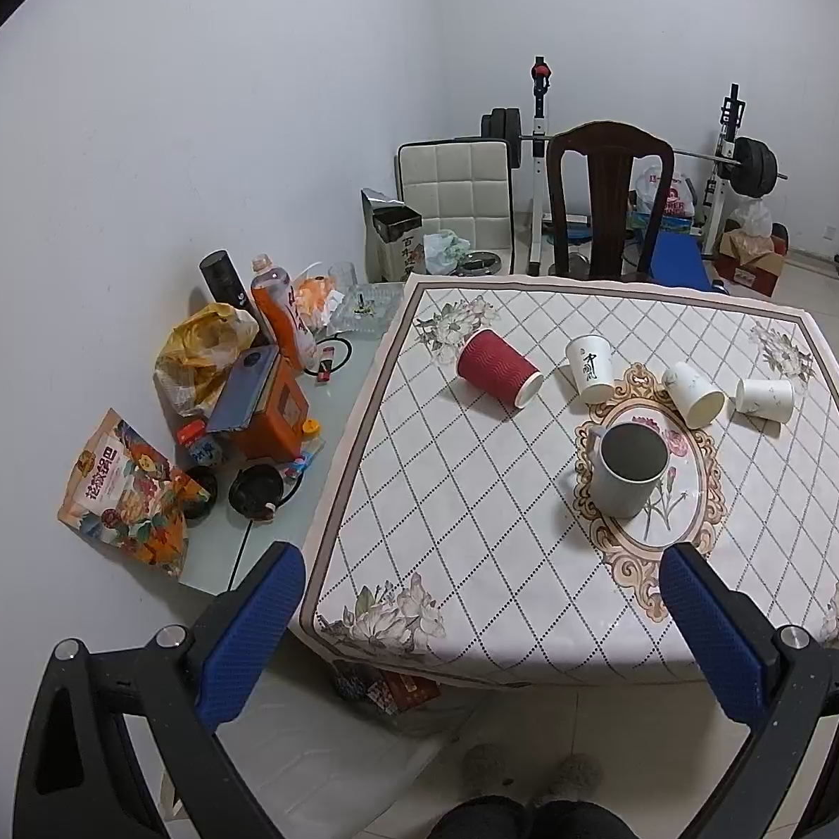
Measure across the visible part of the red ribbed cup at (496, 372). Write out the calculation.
True size ≈ 7.7 cm
Endpoints: (481, 391), (515, 349)
Apparent size = sqrt((515 - 481)^2 + (391 - 349)^2) = 54 px
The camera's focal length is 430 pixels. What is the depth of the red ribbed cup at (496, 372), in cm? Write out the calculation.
Depth = focal length * true size / apparent size = 430 * 7.7 / 54 = 61.3 cm
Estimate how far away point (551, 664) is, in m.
0.421
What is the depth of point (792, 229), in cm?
208.2
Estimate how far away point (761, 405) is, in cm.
56.2
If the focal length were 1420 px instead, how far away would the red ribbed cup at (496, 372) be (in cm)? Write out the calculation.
Depth = focal length * true size / apparent size = 1420 * 7.7 / 54 = 202.5 cm
